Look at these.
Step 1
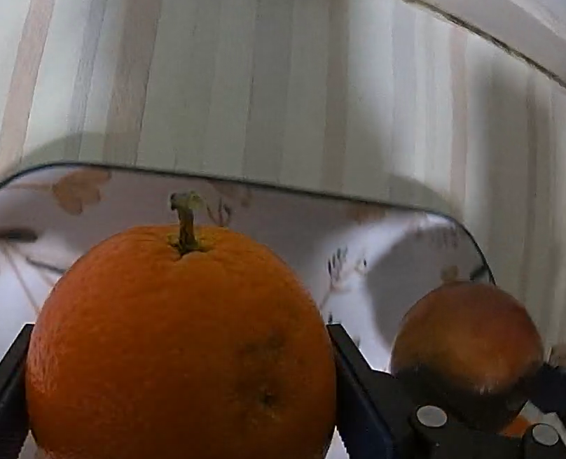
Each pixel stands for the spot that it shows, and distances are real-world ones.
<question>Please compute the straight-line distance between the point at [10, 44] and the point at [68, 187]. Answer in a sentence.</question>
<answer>Measured point to point, the point at [10, 44] and the point at [68, 187] are 2.9 in apart.</answer>
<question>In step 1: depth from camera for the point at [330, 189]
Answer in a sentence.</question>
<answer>Seen from the camera, the point at [330, 189] lies at a depth of 7.8 in.</answer>
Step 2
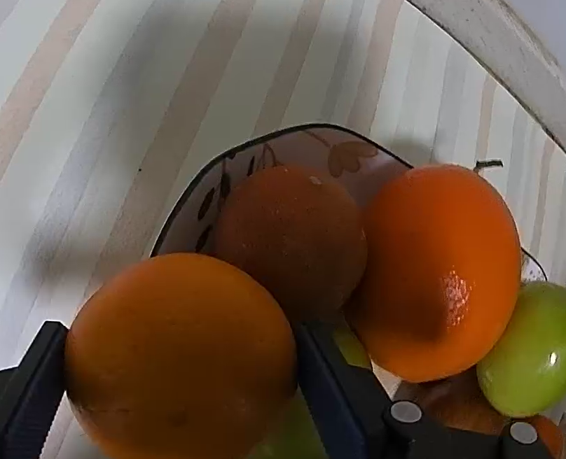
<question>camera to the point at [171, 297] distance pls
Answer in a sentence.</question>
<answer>The point at [171, 297] has a depth from the camera of 3.7 in.</answer>
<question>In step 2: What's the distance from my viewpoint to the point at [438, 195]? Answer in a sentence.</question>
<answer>The point at [438, 195] appears at a camera distance of 5.7 in.</answer>
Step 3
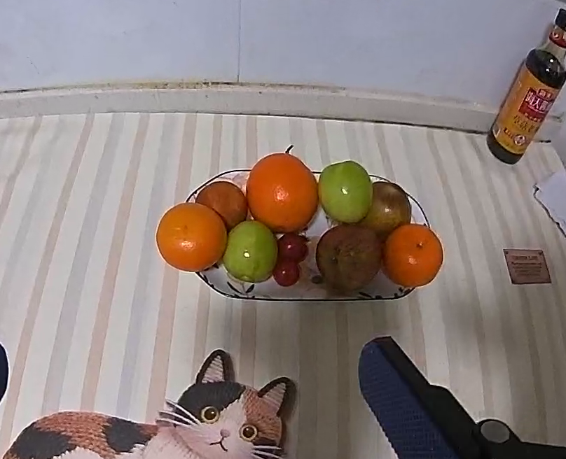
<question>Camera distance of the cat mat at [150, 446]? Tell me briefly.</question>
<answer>The depth of the cat mat at [150, 446] is 13.3 in.</answer>
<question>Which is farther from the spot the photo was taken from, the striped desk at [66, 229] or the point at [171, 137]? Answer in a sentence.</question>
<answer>Between the point at [171, 137] and the striped desk at [66, 229], the one that lies farther from the camera is the point at [171, 137].</answer>
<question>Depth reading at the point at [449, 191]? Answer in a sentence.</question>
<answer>The range from the camera to the point at [449, 191] is 21.5 in.</answer>
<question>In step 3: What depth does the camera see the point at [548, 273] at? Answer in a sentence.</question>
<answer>The distance from the camera to the point at [548, 273] is 19.6 in.</answer>
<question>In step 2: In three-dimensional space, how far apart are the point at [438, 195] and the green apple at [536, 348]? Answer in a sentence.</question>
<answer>The vector from the point at [438, 195] to the green apple at [536, 348] has a length of 3.0 in.</answer>
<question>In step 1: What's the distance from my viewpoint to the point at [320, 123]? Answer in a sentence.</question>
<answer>In camera coordinates, the point at [320, 123] has a depth of 7.7 in.</answer>
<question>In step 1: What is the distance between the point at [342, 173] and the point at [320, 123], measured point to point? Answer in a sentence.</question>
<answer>From the point at [342, 173] to the point at [320, 123] it is 1.0 in.</answer>
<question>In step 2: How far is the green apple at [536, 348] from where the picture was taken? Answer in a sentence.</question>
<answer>The distance between the camera and the green apple at [536, 348] comes out to 5.9 in.</answer>
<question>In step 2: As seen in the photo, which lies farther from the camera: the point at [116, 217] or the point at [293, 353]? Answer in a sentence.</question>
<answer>Between the point at [116, 217] and the point at [293, 353], the object deeper in the scene is the point at [116, 217].</answer>
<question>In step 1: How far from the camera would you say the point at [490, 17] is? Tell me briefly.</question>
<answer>The point at [490, 17] sits 8.8 in from the camera.</answer>
